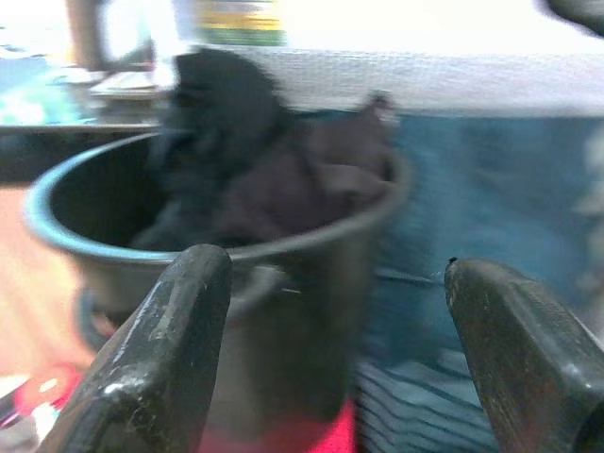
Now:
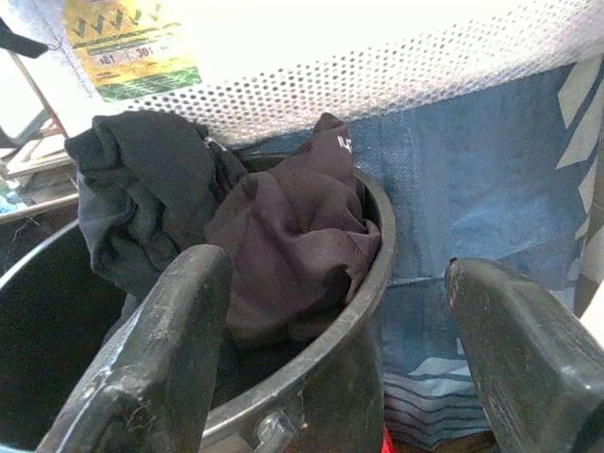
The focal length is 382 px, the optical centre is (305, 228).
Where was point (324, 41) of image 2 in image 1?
[392, 38]
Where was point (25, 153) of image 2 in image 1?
[111, 83]
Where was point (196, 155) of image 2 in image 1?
[263, 101]
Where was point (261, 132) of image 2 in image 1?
[319, 104]
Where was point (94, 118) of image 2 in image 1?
[193, 46]
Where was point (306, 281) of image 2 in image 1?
[327, 204]
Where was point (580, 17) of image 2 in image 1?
out of view
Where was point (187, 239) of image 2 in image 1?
[236, 166]
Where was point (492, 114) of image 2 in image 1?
[524, 144]
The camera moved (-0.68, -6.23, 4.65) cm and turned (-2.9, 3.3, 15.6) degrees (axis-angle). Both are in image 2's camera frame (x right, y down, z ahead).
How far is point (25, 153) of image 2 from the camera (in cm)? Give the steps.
Match in image 1: (111, 83)
Lens distortion: small
Corrected for the turn = (111, 83) rotated by (2.9, -3.3, -15.6) degrees = (42, 119)
Shift in y = 119 - 153 = -34 px
Pixels from centre = 119 - 228 = -109 px
Depth = (focal length · move down - pixels from centre · move ahead) / shift = (382 · (-6.23) - (-109) · 4.65) / (-34) = (-2379.86 - (-506.85)) / (-34) = -1873.01 / (-34) = 55.1 cm
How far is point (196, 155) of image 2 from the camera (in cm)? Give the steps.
Match in image 1: (263, 101)
Lens distortion: small
Corrected for the turn = (263, 101) rotated by (2.9, -3.3, -15.6) degrees = (204, 97)
Shift in y = 97 - 155 = -58 px
Pixels from centre = 97 - 228 = -131 px
Depth = (focal length · move down - pixels from centre · move ahead) / shift = (382 · (-6.23) - (-131) · 4.65) / (-58) = (-2379.86 - (-609.15)) / (-58) = -1770.71 / (-58) = 30.5 cm
